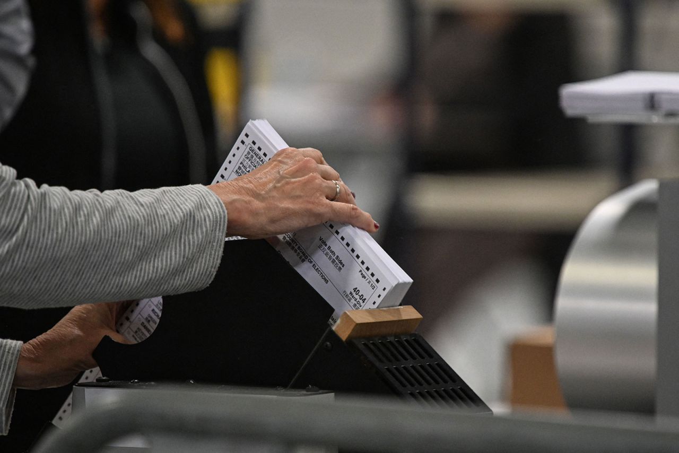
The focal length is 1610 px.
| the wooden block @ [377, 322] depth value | 58.5 in |
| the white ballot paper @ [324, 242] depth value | 60.0 in |
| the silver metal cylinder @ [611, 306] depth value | 74.3 in |
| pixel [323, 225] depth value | 60.4 in |
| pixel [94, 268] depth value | 56.6 in |
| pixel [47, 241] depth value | 55.8 in |
